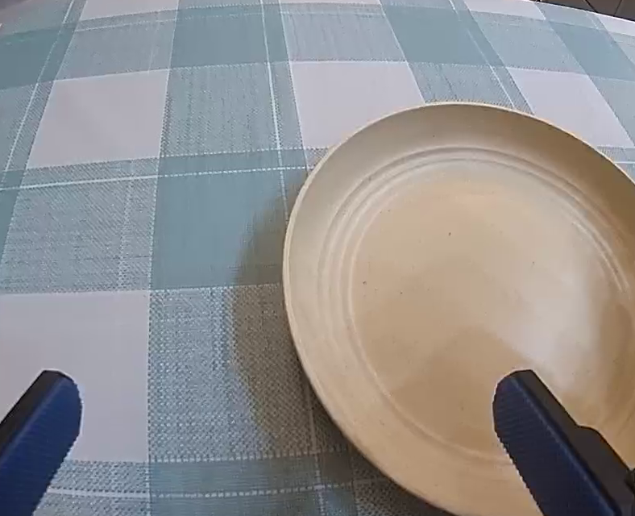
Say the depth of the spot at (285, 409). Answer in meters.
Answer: 0.177
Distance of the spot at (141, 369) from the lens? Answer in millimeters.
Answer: 179
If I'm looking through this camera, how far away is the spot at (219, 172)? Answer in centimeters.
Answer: 23.3
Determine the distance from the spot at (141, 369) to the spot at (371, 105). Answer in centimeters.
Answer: 18.3
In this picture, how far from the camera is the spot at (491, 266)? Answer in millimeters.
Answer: 213
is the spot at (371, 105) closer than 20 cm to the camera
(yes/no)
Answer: no
